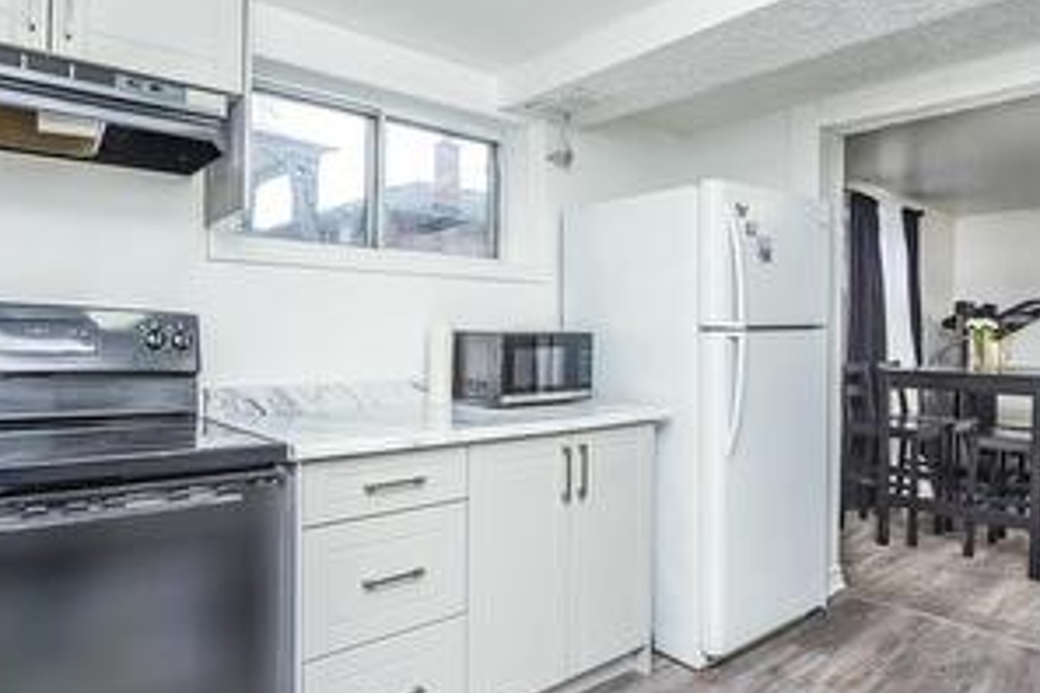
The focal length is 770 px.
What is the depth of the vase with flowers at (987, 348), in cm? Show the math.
Opposite edges: (984, 317), (985, 373)
Actual size ≈ 32.6 cm
Size in the image = √((985 - 984)² + (373 - 317)²) = 56 px
Distance = focal length × actual size / size in the image = 770 × 32.6 / 56 = 448.2 cm
